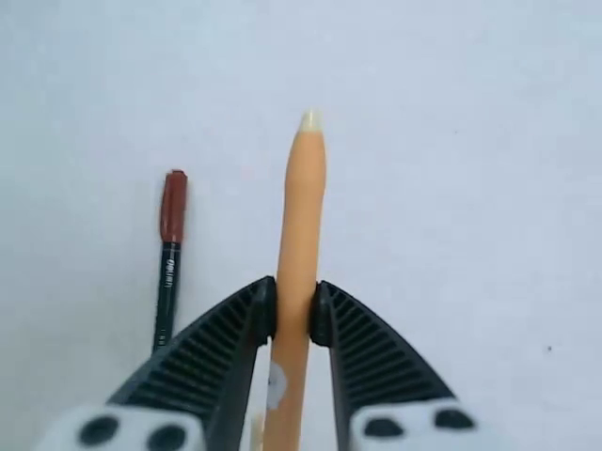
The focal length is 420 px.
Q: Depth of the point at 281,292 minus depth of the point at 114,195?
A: Just about -13.5 cm.
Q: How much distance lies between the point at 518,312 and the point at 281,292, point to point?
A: approx 18.8 cm
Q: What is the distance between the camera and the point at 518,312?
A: I'd estimate 25.8 cm.
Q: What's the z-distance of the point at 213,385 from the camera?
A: Approximately 8.8 cm.
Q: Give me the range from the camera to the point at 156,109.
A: Estimated at 27.0 cm.
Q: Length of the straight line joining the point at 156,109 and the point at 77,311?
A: Straight line: 13.4 cm.
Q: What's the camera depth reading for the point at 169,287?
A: Somewhere near 24.5 cm.
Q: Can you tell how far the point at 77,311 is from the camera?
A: Its depth is about 25.8 cm.
